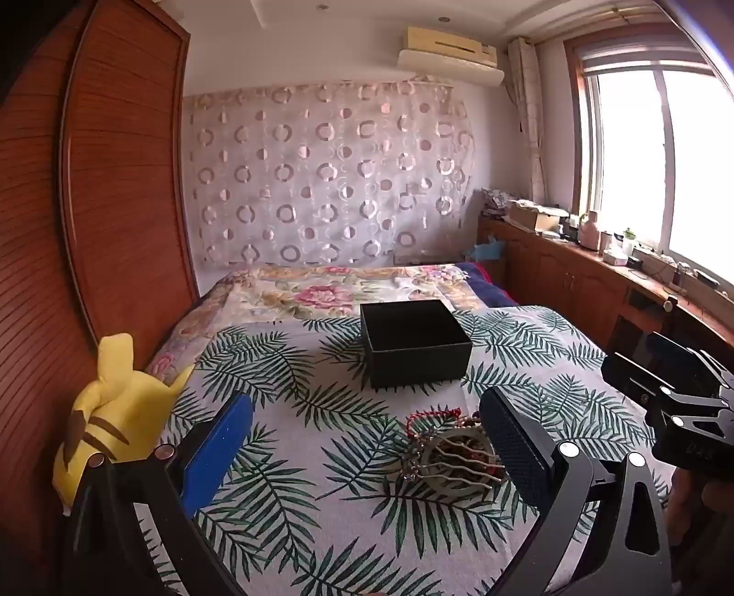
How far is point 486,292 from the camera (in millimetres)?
1300

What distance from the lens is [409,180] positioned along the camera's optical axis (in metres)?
2.020

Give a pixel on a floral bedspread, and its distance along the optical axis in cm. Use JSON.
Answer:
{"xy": [344, 289], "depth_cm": 134.8}

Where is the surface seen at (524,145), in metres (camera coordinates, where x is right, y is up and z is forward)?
(1.300, 1.375, 1.762)

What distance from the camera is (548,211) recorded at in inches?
60.13

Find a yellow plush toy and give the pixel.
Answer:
[115,413]

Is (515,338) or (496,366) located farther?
(515,338)

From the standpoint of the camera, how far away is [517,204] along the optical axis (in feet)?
5.552

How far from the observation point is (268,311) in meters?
1.108

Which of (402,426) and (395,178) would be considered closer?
(402,426)

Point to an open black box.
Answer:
[415,342]

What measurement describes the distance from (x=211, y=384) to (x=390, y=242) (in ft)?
6.744

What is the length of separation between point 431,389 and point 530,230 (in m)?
1.767

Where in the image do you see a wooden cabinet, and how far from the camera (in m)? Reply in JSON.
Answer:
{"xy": [597, 275], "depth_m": 1.087}

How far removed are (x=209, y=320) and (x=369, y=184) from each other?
1588 mm

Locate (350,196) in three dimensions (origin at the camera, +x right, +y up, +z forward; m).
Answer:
(-0.124, 0.885, 2.032)

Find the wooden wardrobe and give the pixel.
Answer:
[106, 206]

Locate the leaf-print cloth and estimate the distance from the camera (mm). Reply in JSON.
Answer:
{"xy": [321, 482], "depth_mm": 225}

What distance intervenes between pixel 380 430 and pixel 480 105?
2.572 m

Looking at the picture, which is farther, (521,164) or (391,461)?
(521,164)

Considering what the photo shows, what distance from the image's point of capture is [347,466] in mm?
241

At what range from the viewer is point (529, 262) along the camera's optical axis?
1650 millimetres

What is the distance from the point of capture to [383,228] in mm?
2178
